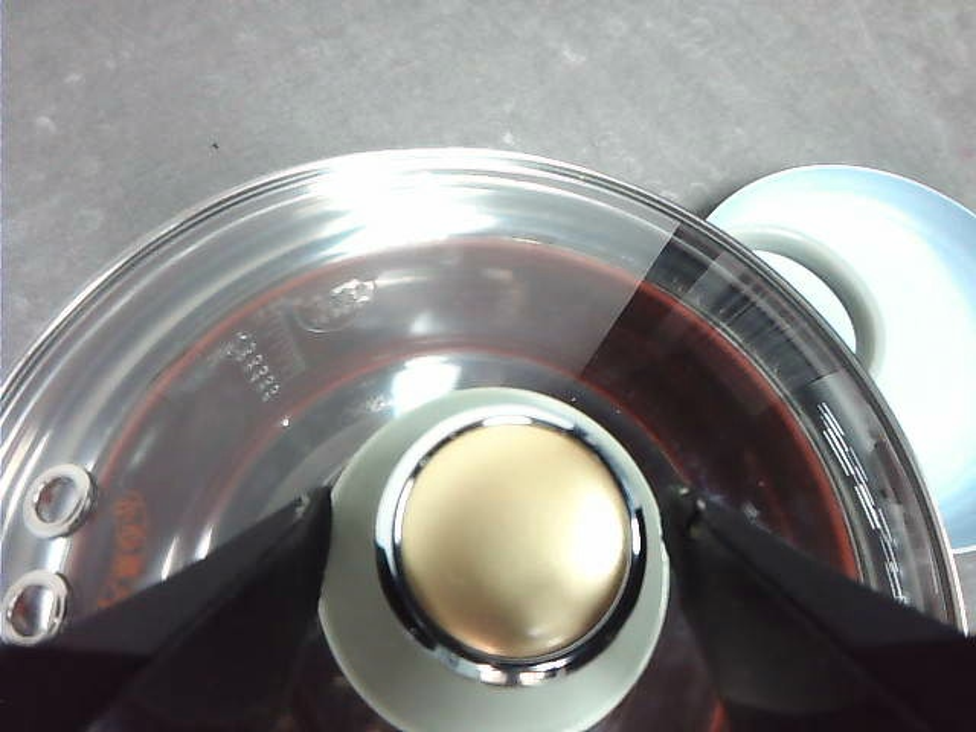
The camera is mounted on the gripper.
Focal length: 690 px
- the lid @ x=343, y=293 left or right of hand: left
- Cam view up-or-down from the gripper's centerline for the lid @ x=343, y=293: up
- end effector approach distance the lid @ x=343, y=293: 95 mm
